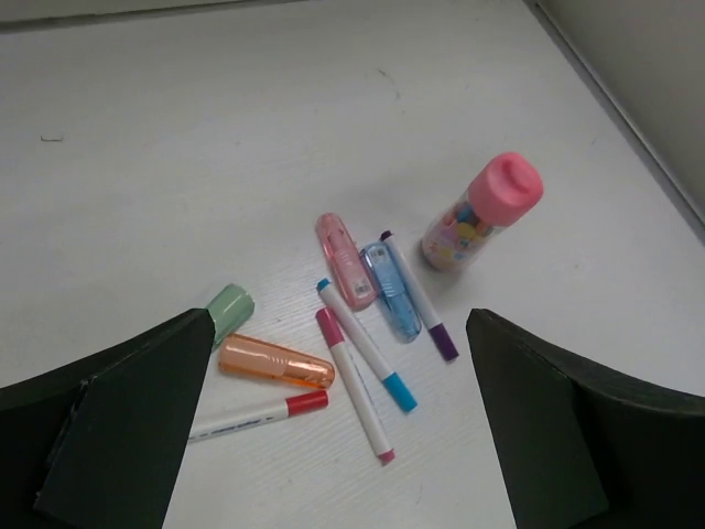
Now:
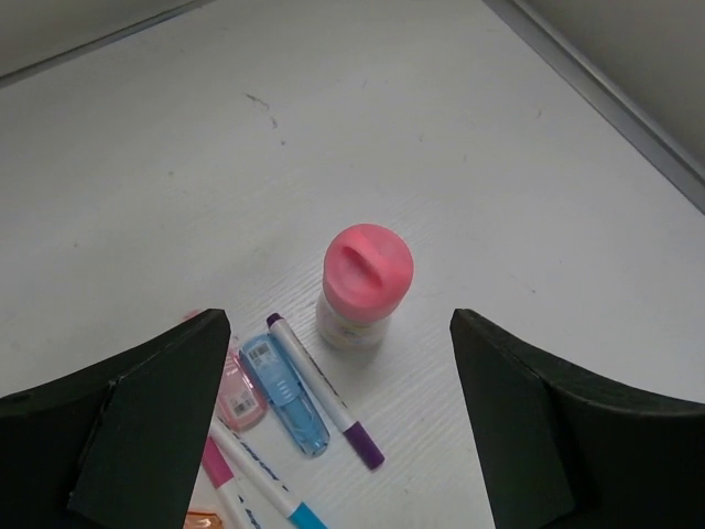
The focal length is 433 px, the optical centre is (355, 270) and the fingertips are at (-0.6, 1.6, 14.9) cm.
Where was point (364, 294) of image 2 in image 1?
[512, 196]
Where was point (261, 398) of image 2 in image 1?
[375, 287]
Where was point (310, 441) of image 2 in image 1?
[406, 328]
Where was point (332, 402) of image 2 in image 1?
[426, 304]
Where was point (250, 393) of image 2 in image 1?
[368, 281]
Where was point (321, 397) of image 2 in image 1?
[418, 299]
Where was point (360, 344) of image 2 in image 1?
[458, 261]
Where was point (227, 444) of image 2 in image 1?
[345, 314]
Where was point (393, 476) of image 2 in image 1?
[463, 370]
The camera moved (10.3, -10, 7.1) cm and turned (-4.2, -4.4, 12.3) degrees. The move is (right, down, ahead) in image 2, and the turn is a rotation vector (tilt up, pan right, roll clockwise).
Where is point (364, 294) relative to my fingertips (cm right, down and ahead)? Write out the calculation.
Match in image 1: (512, 196)
Lens distortion: small
Corrected for the turn = (512, 196) rotated by (4.2, 4.4, -12.3) degrees = (530, 123)
Disparity in y = 123 - 294 = -171 px
Pixels from centre = 123 - 270 = -147 px
Depth = (focal length * move down - pixels from centre * move ahead) / disparity = (433 * (-10) - (-147) * 7.1) / (-171) = (-4330 - (-1043.7)) / (-171) = -3286.3 / (-171) = 19.2 cm
Right of the camera = (x - centre x) * depth / focal length = (364 - 355) * 19.2 / 433 = 0.4 cm
Down from the camera = (y - centre y) * depth / focal length = (294 - 270) * 19.2 / 433 = 1.1 cm
From the fingertips = (right, down, depth) - fingertips = (0.4, 1.1, 19.2) - (-0.6, 1.6, 14.9) = (1.0, -0.5, 4.3) cm
Between the fingers? no
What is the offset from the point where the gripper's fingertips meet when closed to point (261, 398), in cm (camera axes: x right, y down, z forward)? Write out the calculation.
Match in image 1: (375, 287)
Lens distortion: small
Corrected for the turn = (375, 287) rotated by (4.2, 4.4, -12.3) degrees = (408, 247)
Disparity in y = 247 - 398 = -151 px
Pixels from centre = 247 - 270 = -23 px
Depth = (focal length * move down - pixels from centre * move ahead) / disparity = (433 * (-10) - (-23) * 7.1) / (-151) = (-4330 - (-163.3)) / (-151) = -4166.7 / (-151) = 27.6 cm
Right of the camera = (x - centre x) * depth / focal length = (261 - 355) * 27.6 / 433 = -6.0 cm
Down from the camera = (y - centre y) * depth / focal length = (398 - 270) * 27.6 / 433 = 8.2 cm
From the fingertips = (right, down, depth) - fingertips = (-6.0, 8.2, 27.6) - (-0.6, 1.6, 14.9) = (-5.4, 6.6, 12.7) cm
Between the fingers? no
